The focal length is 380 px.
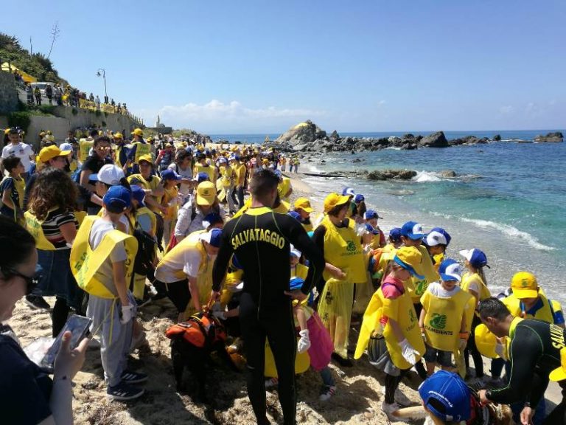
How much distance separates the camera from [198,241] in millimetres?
3830

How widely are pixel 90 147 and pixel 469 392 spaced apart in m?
10.6

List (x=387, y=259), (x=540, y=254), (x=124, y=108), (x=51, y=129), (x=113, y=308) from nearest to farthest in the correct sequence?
(x=113, y=308)
(x=387, y=259)
(x=540, y=254)
(x=51, y=129)
(x=124, y=108)

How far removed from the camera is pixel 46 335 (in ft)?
14.0

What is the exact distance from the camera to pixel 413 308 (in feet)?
12.5

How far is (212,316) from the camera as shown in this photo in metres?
3.79

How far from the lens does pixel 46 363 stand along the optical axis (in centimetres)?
163

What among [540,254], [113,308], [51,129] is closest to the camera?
[113,308]

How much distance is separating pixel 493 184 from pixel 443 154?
31360mm

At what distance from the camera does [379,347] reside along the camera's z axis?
12.5 feet

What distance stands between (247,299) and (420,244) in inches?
102

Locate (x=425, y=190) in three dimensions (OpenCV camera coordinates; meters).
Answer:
(9.24, -1.41, 24.83)

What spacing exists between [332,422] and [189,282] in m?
1.88

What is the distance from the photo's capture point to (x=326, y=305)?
4582 millimetres

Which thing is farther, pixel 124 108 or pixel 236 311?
pixel 124 108

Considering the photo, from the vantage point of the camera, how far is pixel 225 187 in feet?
40.1

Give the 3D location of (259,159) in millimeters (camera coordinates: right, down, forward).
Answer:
(-879, -2023, 14516)

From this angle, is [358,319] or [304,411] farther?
[358,319]

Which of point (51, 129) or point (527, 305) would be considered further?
point (51, 129)

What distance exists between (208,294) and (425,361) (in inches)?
102

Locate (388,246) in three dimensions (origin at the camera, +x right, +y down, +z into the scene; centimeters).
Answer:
(150, 49, 545)

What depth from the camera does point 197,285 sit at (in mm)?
3932

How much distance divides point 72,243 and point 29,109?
861 inches
